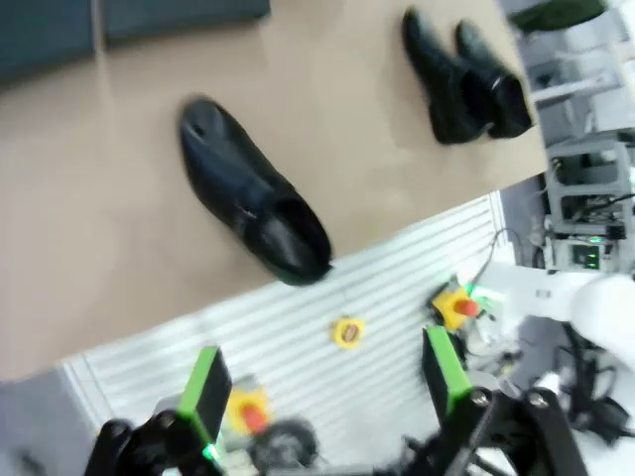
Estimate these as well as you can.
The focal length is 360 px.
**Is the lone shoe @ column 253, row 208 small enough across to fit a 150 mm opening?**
Yes

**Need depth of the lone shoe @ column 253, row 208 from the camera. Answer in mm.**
375 mm

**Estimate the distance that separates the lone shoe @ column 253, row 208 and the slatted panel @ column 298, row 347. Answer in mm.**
361 mm

